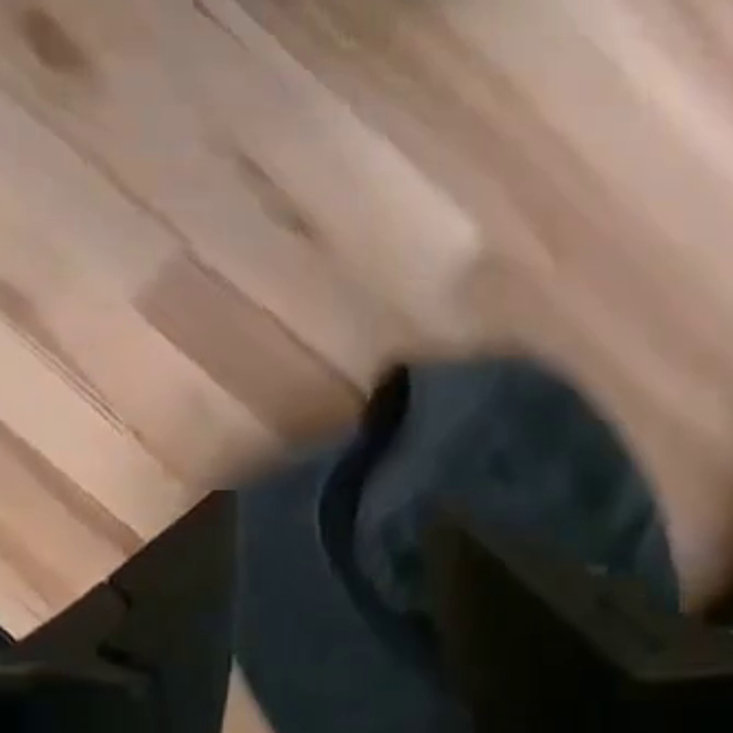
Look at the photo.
Question: What lateral correction lines the TCP up with the hat at pixel x=526, y=493 in millimetres?
Answer: Probably 106 mm to the right.

Question: How far forward of the tool tip is the hat at pixel x=526, y=493, along the tool axis in millimetres?
Answer: About 199 mm, forward only.

